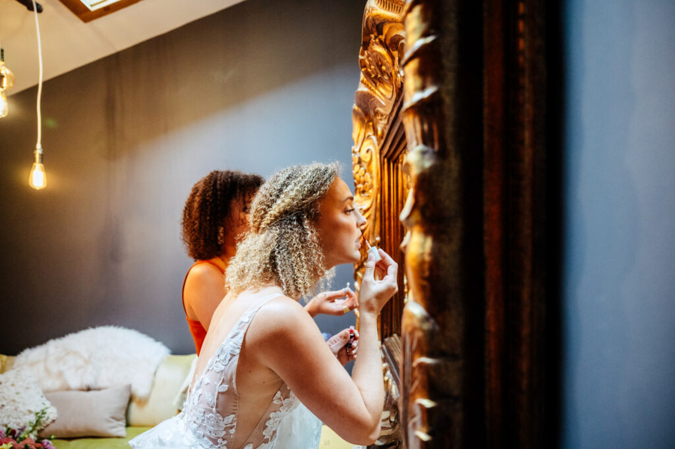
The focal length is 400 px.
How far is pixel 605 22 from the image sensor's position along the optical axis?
31 cm

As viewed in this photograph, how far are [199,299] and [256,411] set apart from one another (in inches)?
29.1

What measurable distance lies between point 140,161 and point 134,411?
62.4 inches

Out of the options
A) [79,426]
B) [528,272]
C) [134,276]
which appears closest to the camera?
[528,272]

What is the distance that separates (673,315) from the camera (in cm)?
24

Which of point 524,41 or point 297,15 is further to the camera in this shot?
point 297,15

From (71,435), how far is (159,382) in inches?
20.1

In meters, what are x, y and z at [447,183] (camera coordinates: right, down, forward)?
(0.09, -0.04, 0.34)

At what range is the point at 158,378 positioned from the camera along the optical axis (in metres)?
2.43

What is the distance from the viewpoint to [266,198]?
3.18ft

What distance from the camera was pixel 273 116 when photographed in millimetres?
2461

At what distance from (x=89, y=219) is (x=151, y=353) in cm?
103

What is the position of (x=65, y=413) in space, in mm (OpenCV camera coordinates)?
(-1549, 1076, 2256)

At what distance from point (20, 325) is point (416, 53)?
346cm

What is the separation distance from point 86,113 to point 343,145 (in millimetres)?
1834

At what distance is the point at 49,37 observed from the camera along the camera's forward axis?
2.35 meters

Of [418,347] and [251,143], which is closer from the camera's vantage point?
[418,347]

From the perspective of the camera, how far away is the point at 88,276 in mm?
2725

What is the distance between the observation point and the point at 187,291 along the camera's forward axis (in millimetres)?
1507

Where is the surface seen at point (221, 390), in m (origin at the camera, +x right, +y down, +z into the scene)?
(-0.24, 0.34, 0.81)

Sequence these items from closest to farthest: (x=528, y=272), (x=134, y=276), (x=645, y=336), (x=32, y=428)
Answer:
(x=645, y=336) → (x=528, y=272) → (x=32, y=428) → (x=134, y=276)

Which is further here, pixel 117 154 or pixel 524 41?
pixel 117 154

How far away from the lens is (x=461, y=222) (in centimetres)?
34
